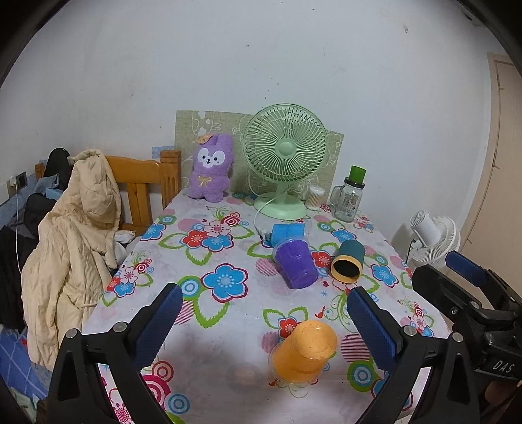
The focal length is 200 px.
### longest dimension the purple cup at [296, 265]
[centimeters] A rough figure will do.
10

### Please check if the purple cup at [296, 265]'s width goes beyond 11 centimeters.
Nope

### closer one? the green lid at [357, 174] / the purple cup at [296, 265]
purple cup

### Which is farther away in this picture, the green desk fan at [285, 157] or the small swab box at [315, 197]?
small swab box

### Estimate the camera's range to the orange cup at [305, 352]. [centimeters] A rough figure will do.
17

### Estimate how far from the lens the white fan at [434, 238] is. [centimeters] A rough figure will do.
65

